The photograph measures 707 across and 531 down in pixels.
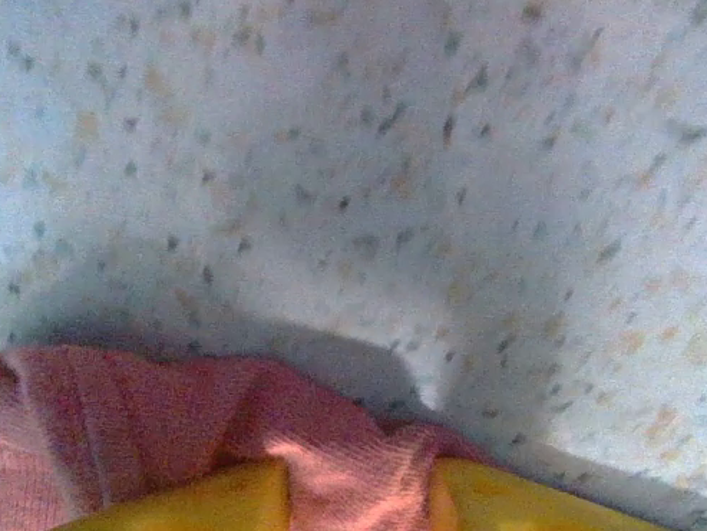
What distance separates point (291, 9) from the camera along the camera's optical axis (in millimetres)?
65

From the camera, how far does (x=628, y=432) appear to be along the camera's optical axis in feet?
0.282

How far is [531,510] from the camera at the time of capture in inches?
2.76

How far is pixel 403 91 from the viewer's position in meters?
0.068

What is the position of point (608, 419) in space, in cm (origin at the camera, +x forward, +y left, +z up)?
(8.5, -3.9, -2.4)

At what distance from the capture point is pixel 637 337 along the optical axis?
0.260 ft

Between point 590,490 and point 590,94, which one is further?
point 590,490

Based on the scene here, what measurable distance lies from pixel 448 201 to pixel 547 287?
0.019 meters

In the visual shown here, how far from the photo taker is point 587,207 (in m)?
0.072

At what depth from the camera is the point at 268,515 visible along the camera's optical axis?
0.241 ft

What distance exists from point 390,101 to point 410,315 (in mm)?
30

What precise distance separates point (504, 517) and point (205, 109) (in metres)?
0.063

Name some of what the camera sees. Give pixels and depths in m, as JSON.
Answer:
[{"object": "pink cloth", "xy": [109, 411], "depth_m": 0.078}]

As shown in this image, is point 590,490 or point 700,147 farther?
point 590,490

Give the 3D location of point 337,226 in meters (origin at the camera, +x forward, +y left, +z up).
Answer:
(0.076, 0.002, 0.005)

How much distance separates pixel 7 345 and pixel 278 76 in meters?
0.061

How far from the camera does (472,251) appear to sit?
2.98 inches
